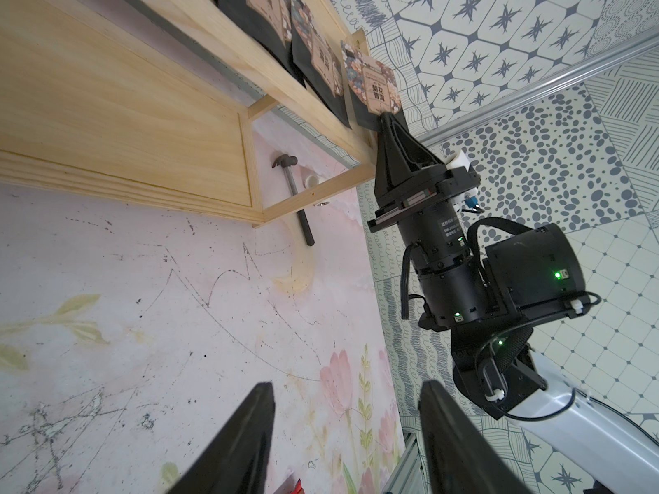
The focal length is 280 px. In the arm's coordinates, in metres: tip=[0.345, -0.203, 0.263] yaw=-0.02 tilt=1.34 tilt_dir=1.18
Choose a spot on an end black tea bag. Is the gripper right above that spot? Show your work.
End black tea bag: pixel (375, 92)
Spot straight below the gripper: (61, 436)
Offset right in the image ≈ 0.042 m
Offset up in the image ≈ 0.269 m
Image right, in the arm's axes = (cos(yaw), sin(yaw)) = (cos(-0.02), sin(-0.02)) = (1.000, -0.020)
Image up, in the arm's axes = (-sin(yaw), cos(yaw)) = (0.020, 1.000)
Move = offset right × image right + offset up × image up = 0.042 × (1.000, -0.020) + 0.269 × (0.020, 1.000) = (0.047, 0.268) m
Goal = tip + move = (0.345, -0.203) + (0.047, 0.268) = (0.392, 0.065) m
Distance to move = √(0.047² + 0.268²) = 0.272 m
Lined up (within 0.02 m)? 0.272 ≥ 0.02, so no
